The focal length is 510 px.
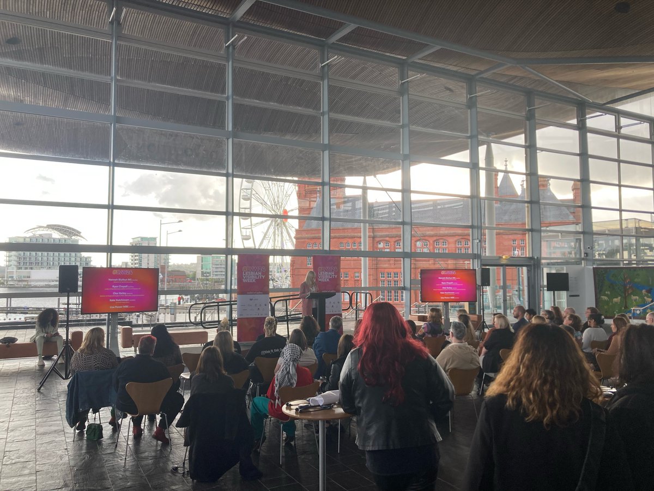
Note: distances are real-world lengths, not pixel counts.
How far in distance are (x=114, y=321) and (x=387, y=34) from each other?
8240 mm

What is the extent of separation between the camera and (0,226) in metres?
8.80

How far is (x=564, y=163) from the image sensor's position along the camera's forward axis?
597 inches

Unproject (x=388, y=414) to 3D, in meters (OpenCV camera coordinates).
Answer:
(0.29, 0.80, 2.38)

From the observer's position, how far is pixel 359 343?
2.53 metres

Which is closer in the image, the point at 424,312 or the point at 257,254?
the point at 257,254

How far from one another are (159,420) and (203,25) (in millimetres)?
8091

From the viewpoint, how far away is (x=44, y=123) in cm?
910

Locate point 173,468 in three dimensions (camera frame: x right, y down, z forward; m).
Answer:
(-1.39, 2.03, 4.59)

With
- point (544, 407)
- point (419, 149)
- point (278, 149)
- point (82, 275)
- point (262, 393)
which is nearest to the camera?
point (544, 407)

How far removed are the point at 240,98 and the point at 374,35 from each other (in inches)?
132

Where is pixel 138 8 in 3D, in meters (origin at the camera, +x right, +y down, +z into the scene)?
(-3.64, -4.57, 9.74)

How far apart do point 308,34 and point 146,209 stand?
5.32 metres

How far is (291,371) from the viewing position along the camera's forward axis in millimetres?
4801

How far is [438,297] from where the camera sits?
39.1 ft

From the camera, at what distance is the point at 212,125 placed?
35.0 feet

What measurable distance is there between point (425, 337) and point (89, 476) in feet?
17.6

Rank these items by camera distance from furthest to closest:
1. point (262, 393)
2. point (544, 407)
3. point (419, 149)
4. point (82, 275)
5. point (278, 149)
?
point (419, 149) > point (278, 149) > point (82, 275) > point (262, 393) > point (544, 407)

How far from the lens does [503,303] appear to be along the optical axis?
47.6ft

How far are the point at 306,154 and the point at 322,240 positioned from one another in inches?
78.8

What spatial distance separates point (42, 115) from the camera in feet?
29.5

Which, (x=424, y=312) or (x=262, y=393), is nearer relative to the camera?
(x=262, y=393)

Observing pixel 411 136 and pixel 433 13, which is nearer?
pixel 433 13
